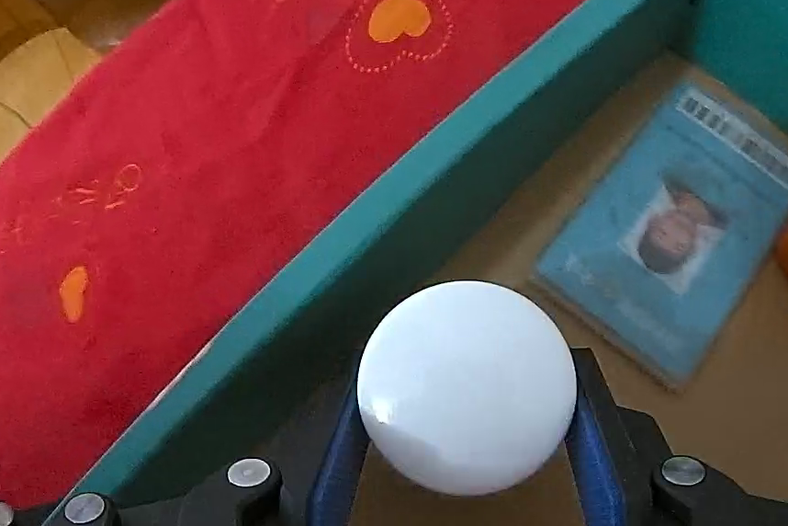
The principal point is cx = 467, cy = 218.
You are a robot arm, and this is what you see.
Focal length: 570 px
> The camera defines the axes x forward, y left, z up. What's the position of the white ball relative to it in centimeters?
[9.6, 0.0, -2.7]
